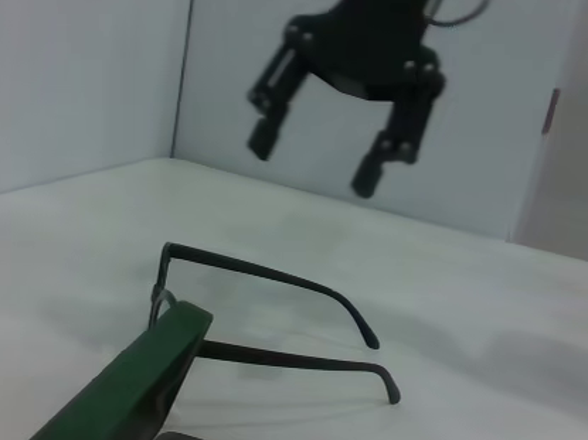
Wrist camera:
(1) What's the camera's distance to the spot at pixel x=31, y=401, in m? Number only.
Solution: 0.409
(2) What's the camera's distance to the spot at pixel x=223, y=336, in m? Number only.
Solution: 0.527
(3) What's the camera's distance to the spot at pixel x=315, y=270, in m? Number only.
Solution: 0.687
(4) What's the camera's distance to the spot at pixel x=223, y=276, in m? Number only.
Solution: 0.633
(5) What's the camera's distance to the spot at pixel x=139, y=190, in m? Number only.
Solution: 0.825
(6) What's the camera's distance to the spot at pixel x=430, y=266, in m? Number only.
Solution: 0.752
